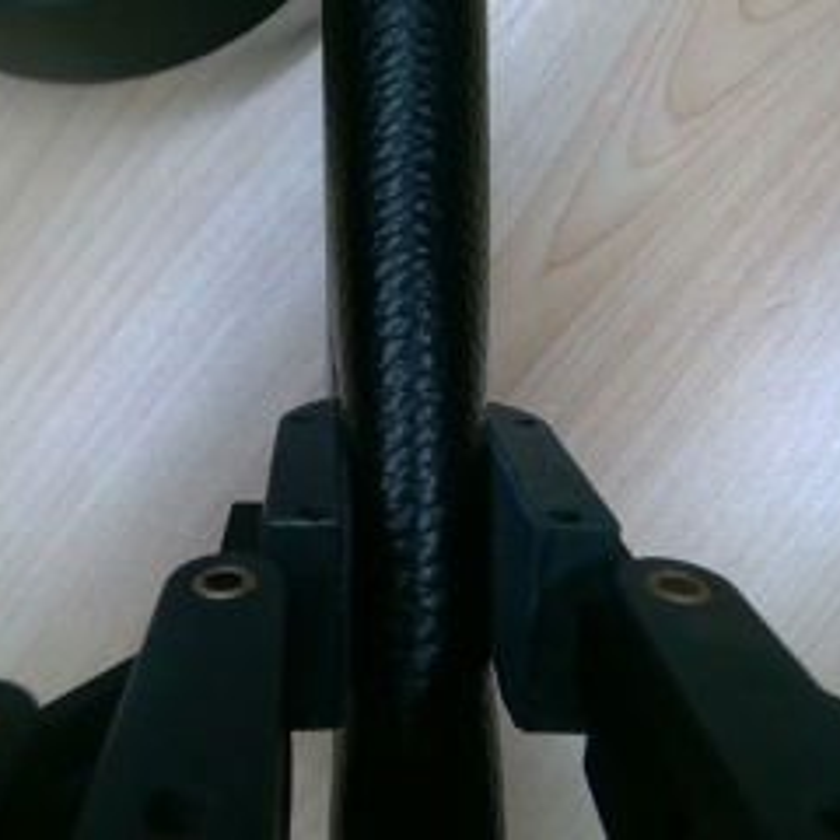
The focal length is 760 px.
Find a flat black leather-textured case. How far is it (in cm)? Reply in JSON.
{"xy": [407, 351], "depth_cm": 9.3}
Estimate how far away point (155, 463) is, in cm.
18.2
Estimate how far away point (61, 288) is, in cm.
19.0
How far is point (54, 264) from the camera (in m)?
0.191
